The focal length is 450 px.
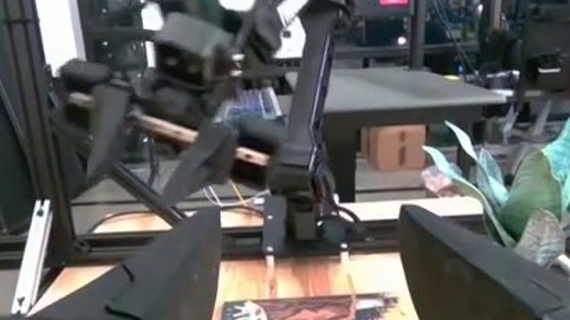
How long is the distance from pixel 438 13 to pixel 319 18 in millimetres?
2885

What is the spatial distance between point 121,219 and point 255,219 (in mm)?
237

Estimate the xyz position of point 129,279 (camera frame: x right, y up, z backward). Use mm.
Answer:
(-23, -18, -67)

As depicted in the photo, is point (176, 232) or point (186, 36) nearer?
point (176, 232)

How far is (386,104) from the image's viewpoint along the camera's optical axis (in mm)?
1003

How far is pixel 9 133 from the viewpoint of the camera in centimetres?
269.8

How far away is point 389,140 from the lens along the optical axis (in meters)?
3.265

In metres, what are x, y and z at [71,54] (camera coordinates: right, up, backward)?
(-1.558, 0.770, -3.187)

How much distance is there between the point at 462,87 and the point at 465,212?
0.523m

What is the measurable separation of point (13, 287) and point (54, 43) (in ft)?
9.570

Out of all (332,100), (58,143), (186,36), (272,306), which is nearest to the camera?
(186,36)

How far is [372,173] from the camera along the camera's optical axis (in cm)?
329.9

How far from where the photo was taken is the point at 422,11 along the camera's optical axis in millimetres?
1444

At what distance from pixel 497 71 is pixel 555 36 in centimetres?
69.7

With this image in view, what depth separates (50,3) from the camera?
300.4 cm

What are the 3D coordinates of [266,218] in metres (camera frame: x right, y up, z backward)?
(-0.029, -0.092, -0.720)

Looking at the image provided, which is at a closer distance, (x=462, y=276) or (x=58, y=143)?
(x=462, y=276)

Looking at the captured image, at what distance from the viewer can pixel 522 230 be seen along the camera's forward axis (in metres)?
0.438

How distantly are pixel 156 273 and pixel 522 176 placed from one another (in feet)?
1.312

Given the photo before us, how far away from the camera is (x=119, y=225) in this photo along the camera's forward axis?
751 mm

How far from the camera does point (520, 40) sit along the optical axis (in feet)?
6.673

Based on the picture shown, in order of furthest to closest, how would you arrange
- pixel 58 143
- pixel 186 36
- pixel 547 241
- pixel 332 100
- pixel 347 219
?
pixel 332 100
pixel 347 219
pixel 58 143
pixel 547 241
pixel 186 36

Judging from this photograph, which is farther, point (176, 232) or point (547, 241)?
point (547, 241)
